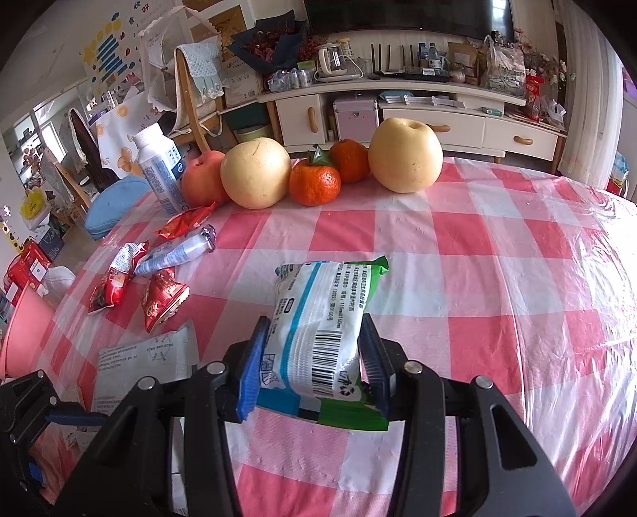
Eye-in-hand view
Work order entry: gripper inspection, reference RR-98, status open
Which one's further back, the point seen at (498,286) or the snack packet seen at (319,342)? the point seen at (498,286)
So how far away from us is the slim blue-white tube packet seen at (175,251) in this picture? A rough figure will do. 20 cm
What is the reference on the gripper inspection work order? The reference is RR-98.
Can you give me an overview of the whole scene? A black gripper is closed around a packet above a table covered in shiny pink and white checked plastic. Several round fruits, a white bottle and some small wrapped packets sit on the table. Behind it are a white cabinet with drawers, a television, chairs and other household items.
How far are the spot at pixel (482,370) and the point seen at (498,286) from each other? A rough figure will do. 7 cm
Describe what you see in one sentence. A gripper holds a white, blue and green packet over a table with a pink and white checked cover, with fruit, red wrapped packets and a white bottle further back.
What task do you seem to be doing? I seem to be picking up or placing a packet on the table.
